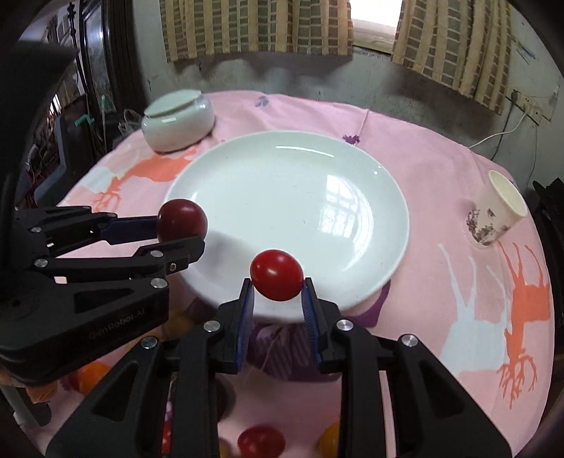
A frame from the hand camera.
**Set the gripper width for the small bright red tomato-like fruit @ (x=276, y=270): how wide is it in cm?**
Maybe 2.9 cm.

